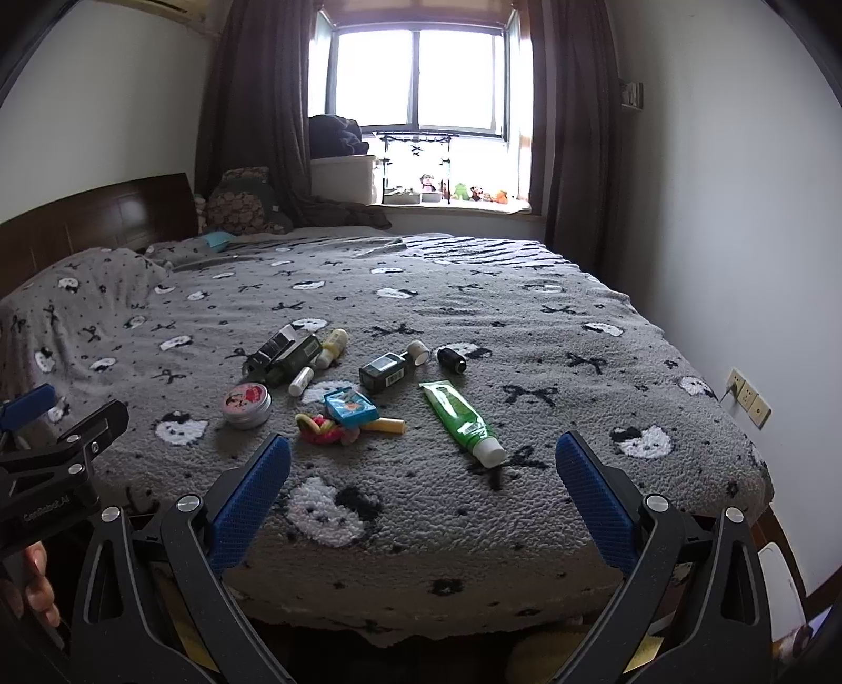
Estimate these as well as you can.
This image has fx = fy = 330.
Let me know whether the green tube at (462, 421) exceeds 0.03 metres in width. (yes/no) Yes
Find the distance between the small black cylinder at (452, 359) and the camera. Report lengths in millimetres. About 478 millimetres.
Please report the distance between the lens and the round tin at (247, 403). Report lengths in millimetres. Estimated at 364 millimetres.
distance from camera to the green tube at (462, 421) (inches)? 14.4 inches.
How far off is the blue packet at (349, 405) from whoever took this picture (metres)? The depth is 0.377 metres.
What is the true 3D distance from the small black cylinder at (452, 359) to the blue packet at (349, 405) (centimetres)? Roughly 17.3 centimetres.
